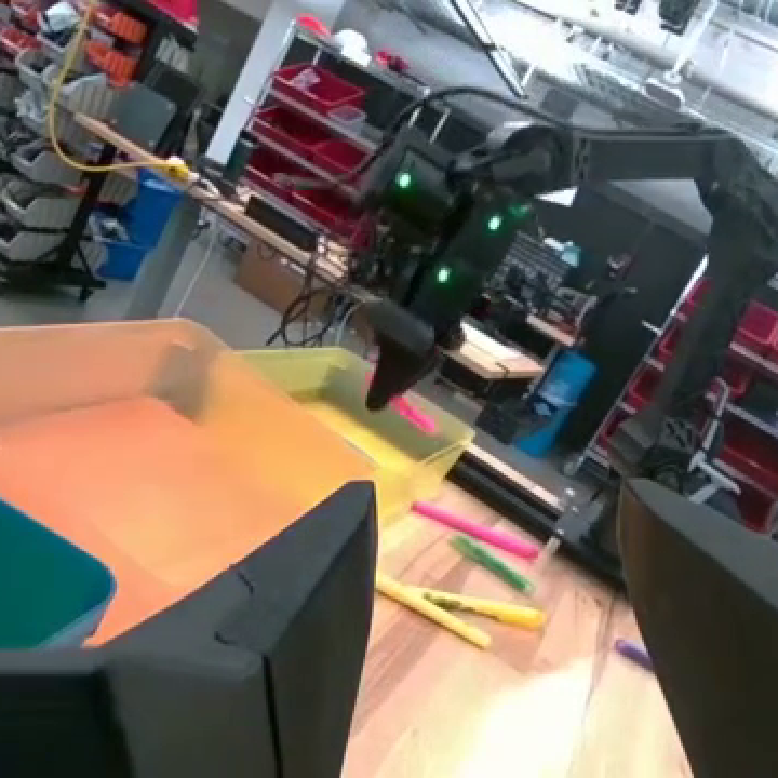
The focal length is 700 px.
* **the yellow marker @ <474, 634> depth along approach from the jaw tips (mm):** 315
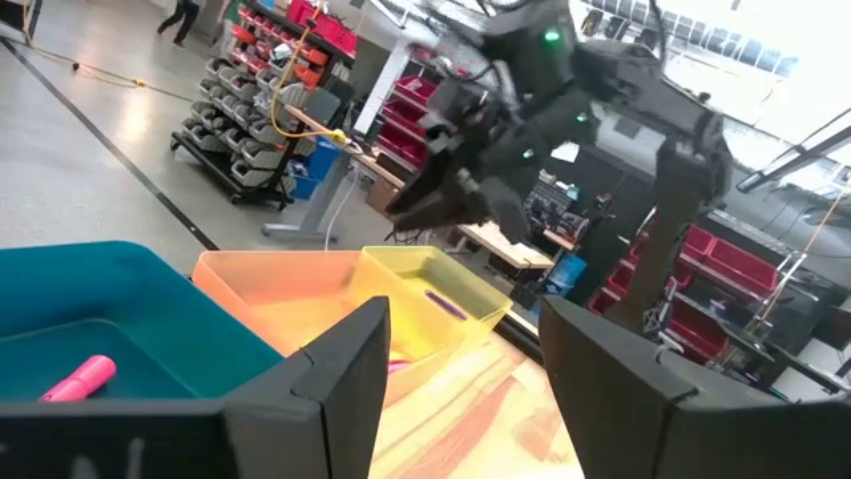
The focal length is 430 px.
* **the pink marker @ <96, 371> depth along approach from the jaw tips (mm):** 125
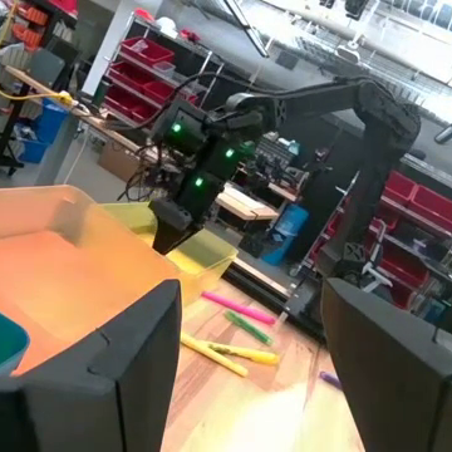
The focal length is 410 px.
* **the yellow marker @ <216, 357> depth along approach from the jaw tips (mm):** 319
